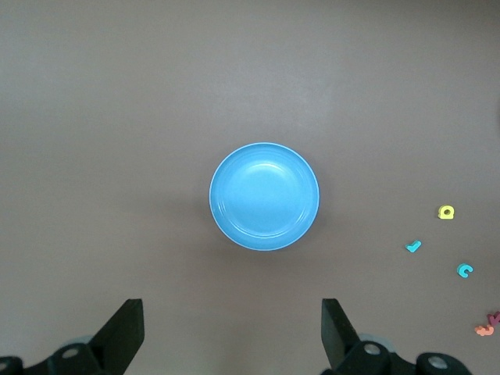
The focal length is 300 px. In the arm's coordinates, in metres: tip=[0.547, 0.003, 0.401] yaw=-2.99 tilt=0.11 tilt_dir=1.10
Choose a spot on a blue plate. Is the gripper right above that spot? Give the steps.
Blue plate: pixel (265, 197)
Spot straight below the gripper: (260, 185)
Gap right in the image ≈ 0.008 m
Gap up in the image ≈ -0.021 m
Image right, in the arm's axes = (cos(yaw), sin(yaw)) = (cos(-2.99), sin(-2.99)) = (-0.989, -0.151)
Image up, in the arm's axes = (-sin(yaw), cos(yaw)) = (0.151, -0.989)
Move = gap right * image right + gap up * image up = 0.008 * (-0.989, -0.151) + (-0.021) * (0.151, -0.989) = (-0.011, 0.020) m
New position = tip + move = (0.547, 0.003) + (-0.011, 0.020) = (0.536, 0.023) m
Distance to move = sqrt((-0.011)^2 + 0.020^2) = 0.023 m
Lined up (within 0.02 m)? 0.023 >= 0.02, so no
